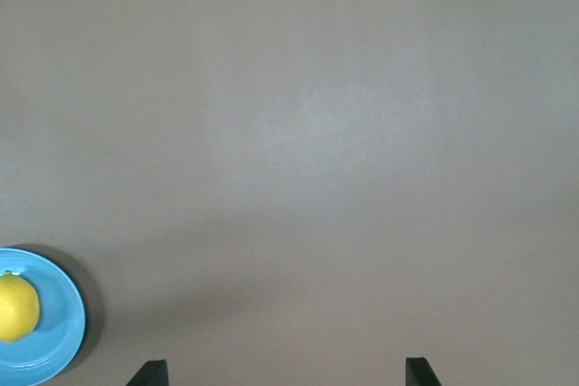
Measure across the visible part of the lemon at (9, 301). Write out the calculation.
Actual size ≈ 9.3 cm
Opposite edges: (9, 272), (9, 342)
Size in the image = 342 − 272 = 70 px
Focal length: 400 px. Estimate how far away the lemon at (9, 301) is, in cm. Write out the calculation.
Depth = focal length × actual size / size in the image = 400 × 9.3 / 70 = 53.1 cm
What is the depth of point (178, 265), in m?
0.587
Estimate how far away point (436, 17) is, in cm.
58.4
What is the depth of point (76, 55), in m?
0.538
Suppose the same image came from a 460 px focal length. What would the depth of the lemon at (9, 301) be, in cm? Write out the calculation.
Depth = focal length × actual size / size in the image = 460 × 9.3 / 70 = 61.1 cm
